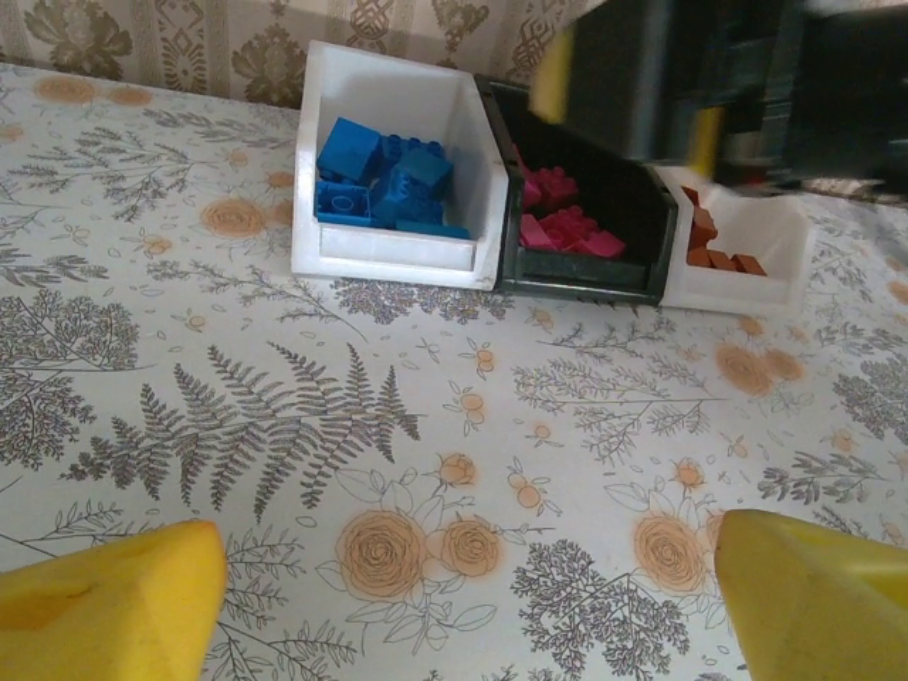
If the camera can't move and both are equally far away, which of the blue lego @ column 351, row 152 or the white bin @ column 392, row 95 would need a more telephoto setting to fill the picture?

The blue lego.

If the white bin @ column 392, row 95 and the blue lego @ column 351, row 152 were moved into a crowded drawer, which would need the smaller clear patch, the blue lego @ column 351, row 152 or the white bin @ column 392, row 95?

The blue lego.

